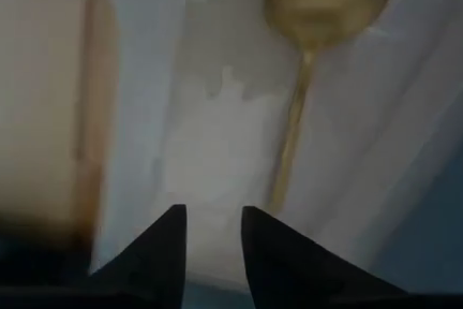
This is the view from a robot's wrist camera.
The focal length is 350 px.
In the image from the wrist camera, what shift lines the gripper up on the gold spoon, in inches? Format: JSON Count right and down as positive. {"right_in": 1.5, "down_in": -2.7}
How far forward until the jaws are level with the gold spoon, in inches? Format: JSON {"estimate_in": 1.6}
